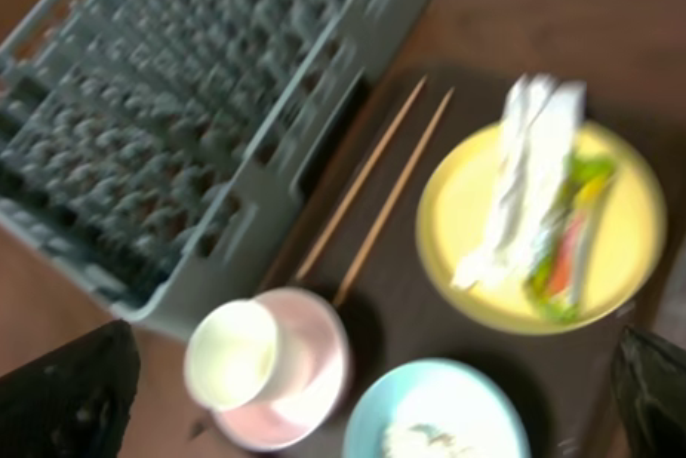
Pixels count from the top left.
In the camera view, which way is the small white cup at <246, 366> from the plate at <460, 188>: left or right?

left

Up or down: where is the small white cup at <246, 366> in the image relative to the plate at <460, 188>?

down

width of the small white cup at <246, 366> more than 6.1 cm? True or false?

True

